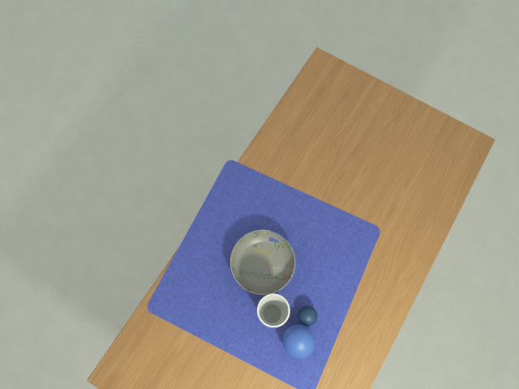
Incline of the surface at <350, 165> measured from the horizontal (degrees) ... 0
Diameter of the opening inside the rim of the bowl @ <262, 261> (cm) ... 14
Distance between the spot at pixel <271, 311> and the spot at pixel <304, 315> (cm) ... 8
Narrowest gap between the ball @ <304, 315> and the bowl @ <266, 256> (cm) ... 6
